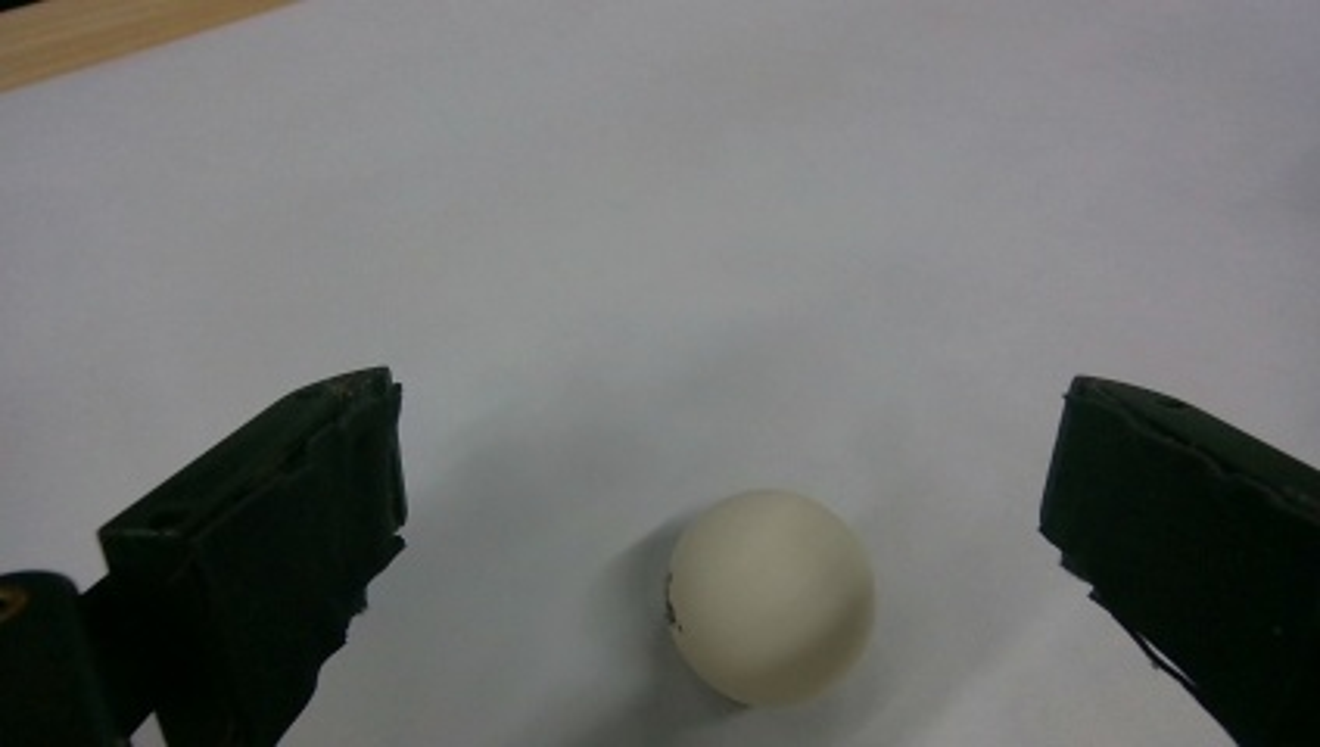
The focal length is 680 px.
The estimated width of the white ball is 0.038 m.
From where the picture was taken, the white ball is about 0.118 m away.
